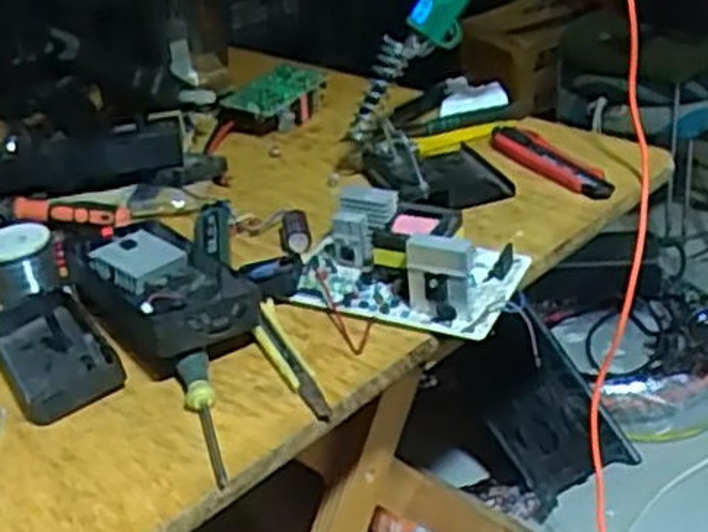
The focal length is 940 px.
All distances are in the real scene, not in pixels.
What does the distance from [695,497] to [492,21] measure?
90.8cm

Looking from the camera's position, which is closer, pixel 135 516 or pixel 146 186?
pixel 135 516

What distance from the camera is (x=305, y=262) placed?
0.712m

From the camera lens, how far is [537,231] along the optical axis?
2.400 feet

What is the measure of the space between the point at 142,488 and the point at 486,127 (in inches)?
19.86

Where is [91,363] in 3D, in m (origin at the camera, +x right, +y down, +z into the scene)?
(-0.172, 0.063, 0.610)

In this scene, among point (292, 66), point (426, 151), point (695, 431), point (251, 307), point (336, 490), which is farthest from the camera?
point (695, 431)

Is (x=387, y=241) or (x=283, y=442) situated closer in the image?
(x=283, y=442)

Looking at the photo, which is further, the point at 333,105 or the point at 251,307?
the point at 333,105

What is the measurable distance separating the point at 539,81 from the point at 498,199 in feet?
3.196

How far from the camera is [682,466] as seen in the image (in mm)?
1226

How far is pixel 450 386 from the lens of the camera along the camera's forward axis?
137.7 cm

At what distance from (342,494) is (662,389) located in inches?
26.59

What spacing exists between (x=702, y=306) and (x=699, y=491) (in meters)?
0.318

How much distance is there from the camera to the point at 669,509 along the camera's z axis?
3.886 feet

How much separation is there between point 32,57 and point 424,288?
74.9 cm

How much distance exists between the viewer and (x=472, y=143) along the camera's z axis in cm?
86.9

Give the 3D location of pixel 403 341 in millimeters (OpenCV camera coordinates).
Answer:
(33, 50, 629)

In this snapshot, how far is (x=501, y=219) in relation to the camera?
0.744 metres

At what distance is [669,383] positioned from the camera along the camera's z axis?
1292 millimetres

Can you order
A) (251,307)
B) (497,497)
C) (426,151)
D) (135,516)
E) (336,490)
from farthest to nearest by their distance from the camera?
(497,497) → (426,151) → (336,490) → (251,307) → (135,516)

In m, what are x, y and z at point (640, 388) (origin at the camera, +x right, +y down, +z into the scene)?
(0.393, 0.167, 1.290)

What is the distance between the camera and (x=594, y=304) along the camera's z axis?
149.2cm
